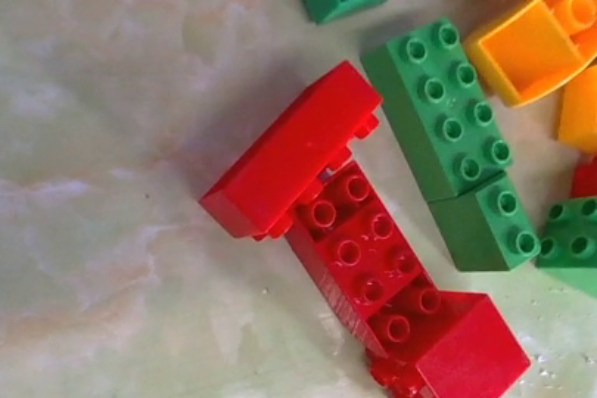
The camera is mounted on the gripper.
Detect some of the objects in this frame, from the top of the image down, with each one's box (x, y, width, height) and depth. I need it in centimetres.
- green toy brick: [361, 19, 151, 183]; 21.7 cm
- red toy brick: [199, 62, 181, 177]; 18.0 cm
- red toy brick: [286, 161, 146, 194]; 19.8 cm
- green toy brick: [429, 174, 111, 97]; 20.9 cm

